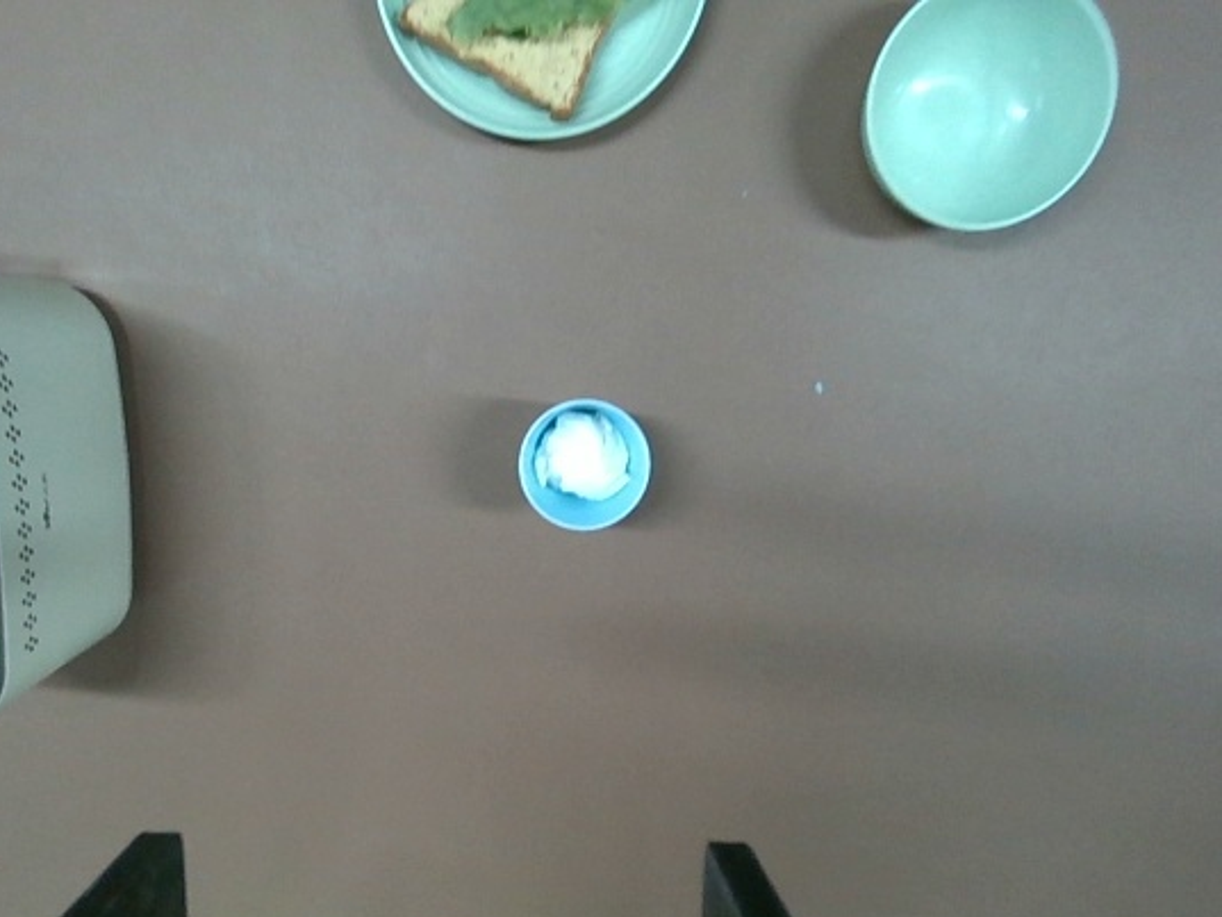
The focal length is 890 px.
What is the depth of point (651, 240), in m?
0.566
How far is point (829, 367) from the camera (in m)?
0.579
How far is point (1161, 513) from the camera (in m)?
0.589
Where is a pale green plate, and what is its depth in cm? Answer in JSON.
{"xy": [647, 39], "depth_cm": 52.8}
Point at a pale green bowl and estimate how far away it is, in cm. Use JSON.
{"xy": [991, 92], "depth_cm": 52.5}
